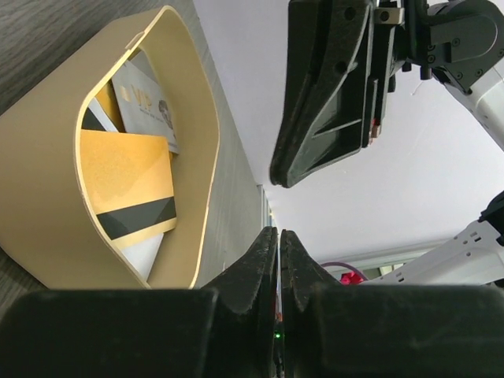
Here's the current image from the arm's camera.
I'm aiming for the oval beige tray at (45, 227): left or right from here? Left
